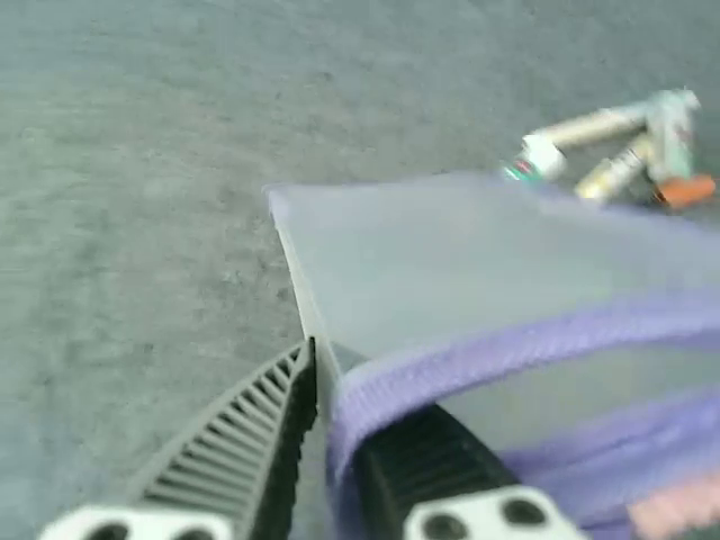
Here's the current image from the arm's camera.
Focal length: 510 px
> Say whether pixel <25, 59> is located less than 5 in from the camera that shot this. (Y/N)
N
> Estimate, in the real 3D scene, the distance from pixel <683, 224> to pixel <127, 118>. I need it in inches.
13.5 in
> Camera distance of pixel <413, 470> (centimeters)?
8.7 cm
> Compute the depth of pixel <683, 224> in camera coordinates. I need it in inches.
12.2 in
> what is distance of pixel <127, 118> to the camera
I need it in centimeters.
31.1 cm
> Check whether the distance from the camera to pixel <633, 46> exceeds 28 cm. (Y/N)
Y
